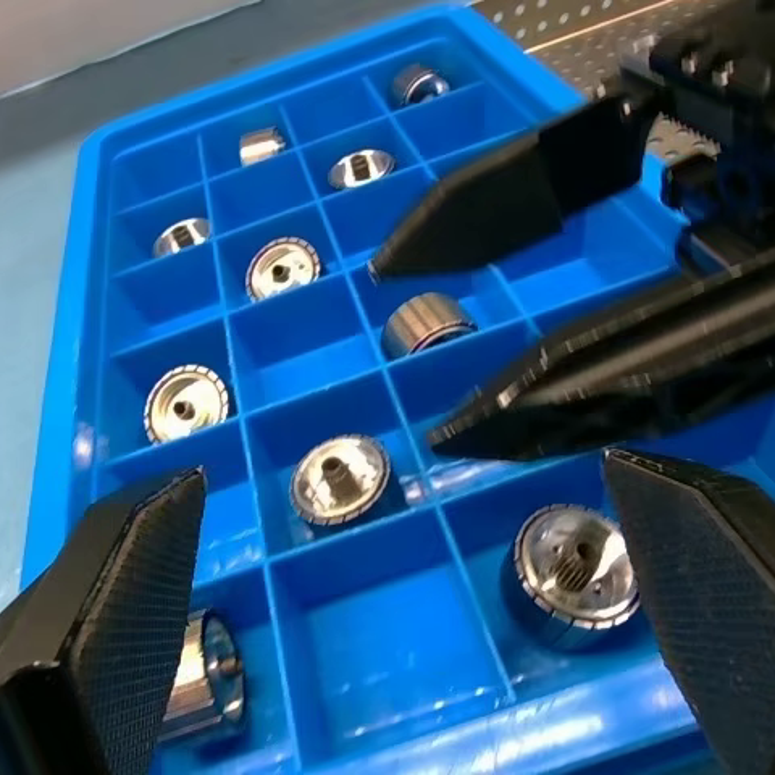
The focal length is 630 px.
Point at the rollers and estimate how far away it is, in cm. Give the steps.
Location: (339, 477)
Endpoints: (293, 503), (385, 457)
Size in the image = √((385 - 293)² + (503 - 457)²) = 103 px
True size ≈ 3.4 cm
Depth = focal length × true size / size in the image = 630 × 3.4 / 103 = 20.8 cm
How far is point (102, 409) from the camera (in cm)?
22.6
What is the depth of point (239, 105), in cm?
35.0
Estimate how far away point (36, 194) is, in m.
0.45
